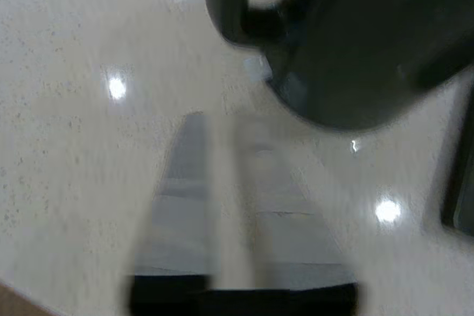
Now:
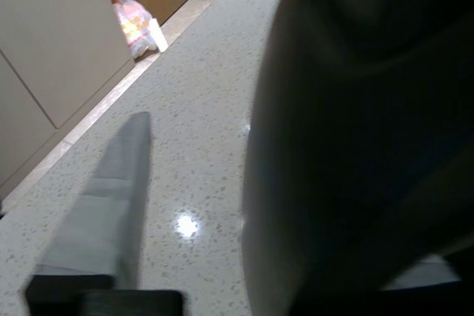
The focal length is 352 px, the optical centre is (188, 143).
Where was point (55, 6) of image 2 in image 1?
out of view
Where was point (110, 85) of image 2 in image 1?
out of view
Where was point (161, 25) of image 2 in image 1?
out of view
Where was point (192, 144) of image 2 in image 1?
out of view
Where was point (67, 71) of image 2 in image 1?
out of view
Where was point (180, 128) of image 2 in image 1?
out of view
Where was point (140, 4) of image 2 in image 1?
out of view
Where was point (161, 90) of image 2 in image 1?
out of view
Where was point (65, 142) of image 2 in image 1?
out of view
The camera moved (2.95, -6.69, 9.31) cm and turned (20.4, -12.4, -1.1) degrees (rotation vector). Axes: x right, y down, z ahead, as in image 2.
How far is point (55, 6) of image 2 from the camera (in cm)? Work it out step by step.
Match in image 1: out of view, so can't triangulate
Depth by eye ≈ 136.8 cm
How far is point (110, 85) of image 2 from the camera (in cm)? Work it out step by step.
Match in image 1: out of view, so can't triangulate
Depth by eye ≈ 174.1 cm
